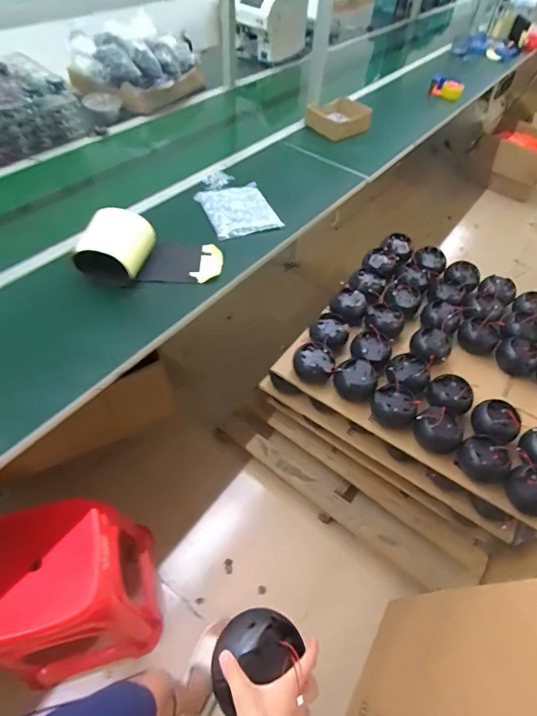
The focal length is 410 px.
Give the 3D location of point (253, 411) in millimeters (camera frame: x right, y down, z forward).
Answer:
(-56, 225, 1690)

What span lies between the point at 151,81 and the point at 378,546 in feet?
6.300

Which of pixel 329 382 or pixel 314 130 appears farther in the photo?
pixel 314 130

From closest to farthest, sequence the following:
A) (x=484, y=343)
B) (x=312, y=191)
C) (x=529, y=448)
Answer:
(x=529, y=448), (x=484, y=343), (x=312, y=191)

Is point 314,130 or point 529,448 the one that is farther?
point 314,130

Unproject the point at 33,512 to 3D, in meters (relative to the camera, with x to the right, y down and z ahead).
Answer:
(-0.585, 0.389, 1.038)

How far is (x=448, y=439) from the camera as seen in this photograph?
3.503ft

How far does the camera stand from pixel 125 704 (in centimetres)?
64.2

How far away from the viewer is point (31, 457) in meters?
1.419

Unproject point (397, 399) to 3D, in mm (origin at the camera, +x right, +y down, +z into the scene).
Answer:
(365, 120, 1135)

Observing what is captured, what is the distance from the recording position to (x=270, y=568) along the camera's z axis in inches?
51.51

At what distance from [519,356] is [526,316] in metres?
0.184

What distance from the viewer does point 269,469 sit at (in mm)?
1461

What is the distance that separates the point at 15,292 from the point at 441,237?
89.93 inches

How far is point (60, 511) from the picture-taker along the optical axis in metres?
1.044

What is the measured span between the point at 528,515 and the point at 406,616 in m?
0.419

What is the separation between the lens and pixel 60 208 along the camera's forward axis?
4.547 feet

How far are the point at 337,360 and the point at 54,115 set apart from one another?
129.6cm

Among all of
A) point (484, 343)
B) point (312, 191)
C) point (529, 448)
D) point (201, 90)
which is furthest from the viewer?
point (201, 90)

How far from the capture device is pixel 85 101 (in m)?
1.522

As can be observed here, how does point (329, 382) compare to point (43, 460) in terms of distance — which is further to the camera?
point (43, 460)

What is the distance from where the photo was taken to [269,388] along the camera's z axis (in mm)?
1396

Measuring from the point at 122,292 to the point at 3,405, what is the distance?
368 mm
